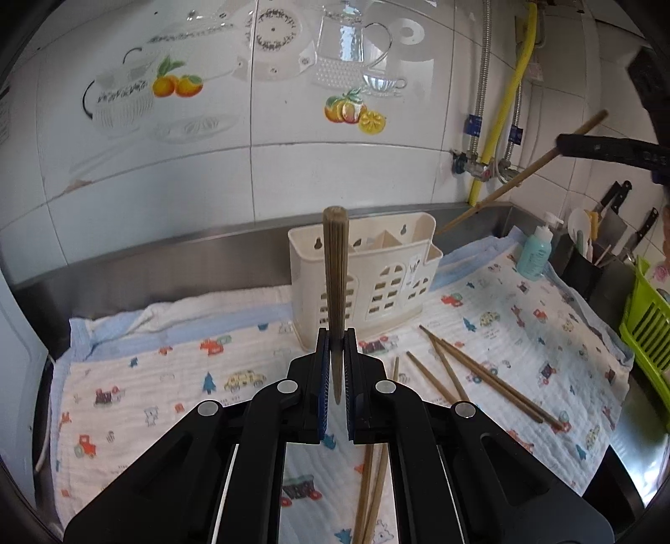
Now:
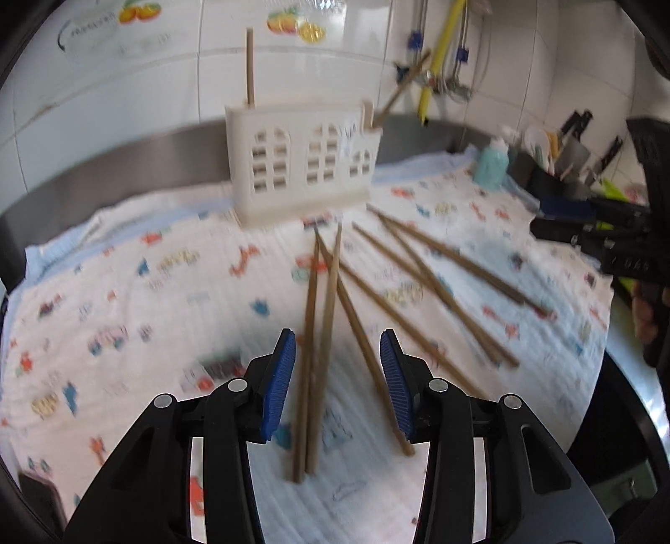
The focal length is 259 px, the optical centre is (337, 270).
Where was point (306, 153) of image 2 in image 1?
[372, 291]
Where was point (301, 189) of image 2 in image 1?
[363, 318]
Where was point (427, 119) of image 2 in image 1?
[477, 205]
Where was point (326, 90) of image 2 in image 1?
[384, 185]
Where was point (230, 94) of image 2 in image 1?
[288, 191]
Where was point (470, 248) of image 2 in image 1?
[506, 367]
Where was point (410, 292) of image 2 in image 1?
hidden
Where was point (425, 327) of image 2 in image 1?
hidden
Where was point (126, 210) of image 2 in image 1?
[180, 308]
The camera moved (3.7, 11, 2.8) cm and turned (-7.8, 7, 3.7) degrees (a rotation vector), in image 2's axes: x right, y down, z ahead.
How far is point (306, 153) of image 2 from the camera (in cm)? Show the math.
In image 1: (372, 291)
Lens distortion: too large to triangulate
Depth by eye ≈ 25.9 cm
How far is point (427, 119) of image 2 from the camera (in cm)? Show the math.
In image 1: (477, 205)
Lens distortion: too large to triangulate
Depth by eye ≈ 48.5 cm
